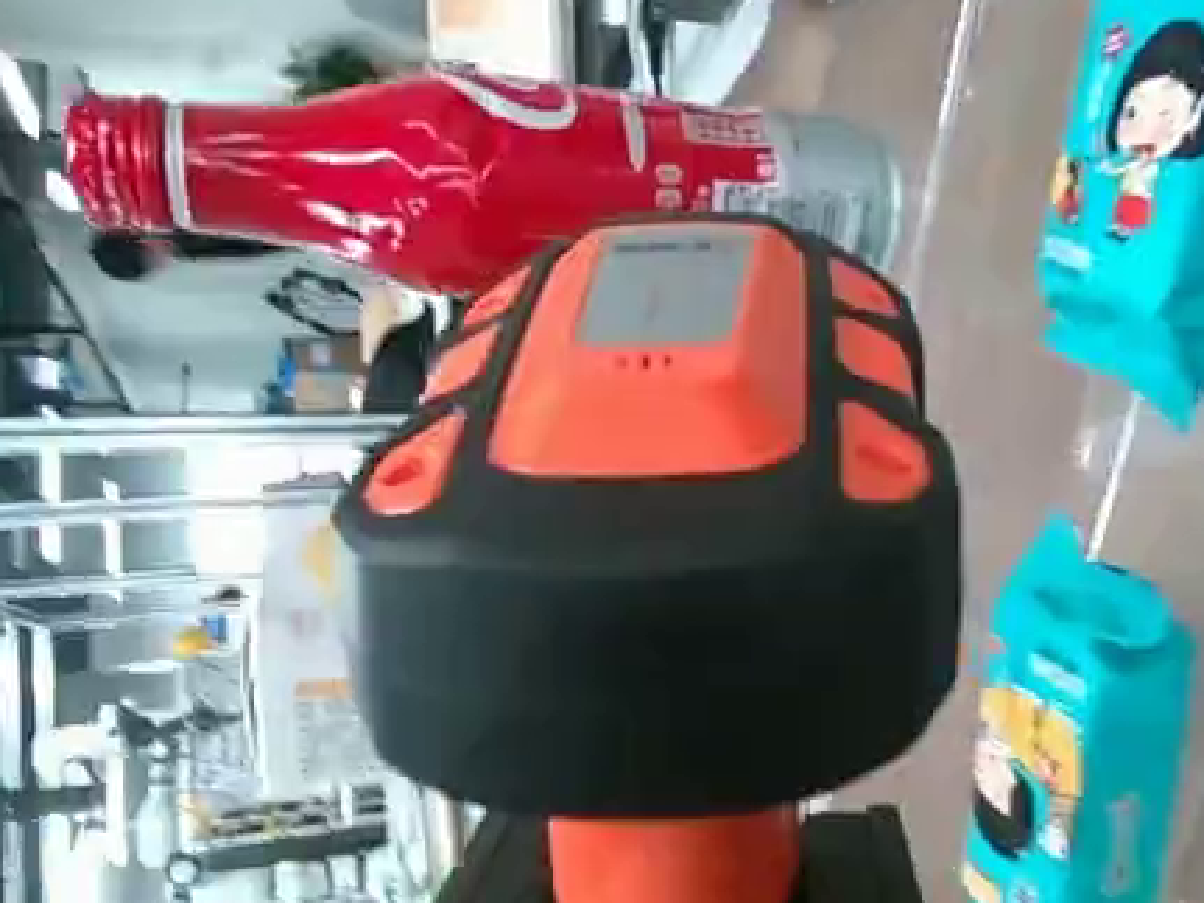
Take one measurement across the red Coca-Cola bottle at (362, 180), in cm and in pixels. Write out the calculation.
Actual size ≈ 18.5 cm
Endpoints: (71, 180), (895, 180)
Size in pixels = 895 - 71 = 824 px
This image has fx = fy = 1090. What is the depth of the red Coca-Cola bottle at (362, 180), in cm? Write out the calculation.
Depth = focal length * actual size / size in pixels = 1090 * 18.5 / 824 = 24.5 cm
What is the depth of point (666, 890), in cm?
10.7
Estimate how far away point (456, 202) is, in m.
0.241
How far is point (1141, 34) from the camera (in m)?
0.228
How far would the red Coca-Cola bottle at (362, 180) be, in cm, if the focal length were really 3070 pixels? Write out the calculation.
Depth = focal length * actual size / size in pixels = 3070 * 18.5 / 824 = 68.9 cm
